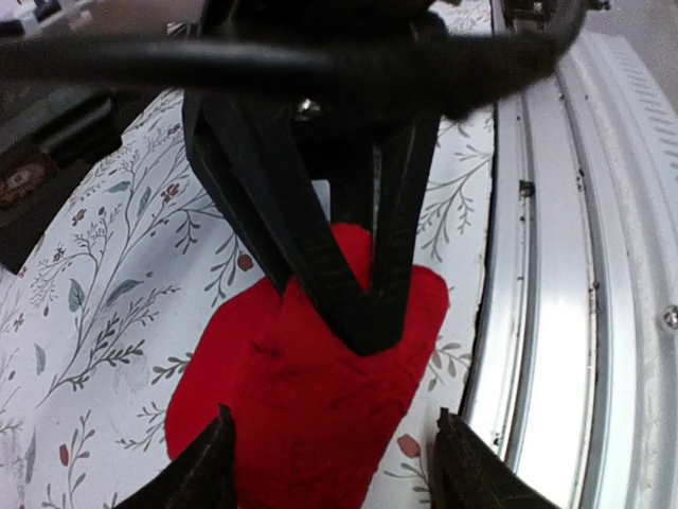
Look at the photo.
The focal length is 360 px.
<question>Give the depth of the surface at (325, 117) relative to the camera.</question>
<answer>8.9 centimeters</answer>
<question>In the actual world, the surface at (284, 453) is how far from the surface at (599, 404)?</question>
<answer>9.9 centimeters</answer>
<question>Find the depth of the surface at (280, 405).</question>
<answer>8.0 centimeters</answer>
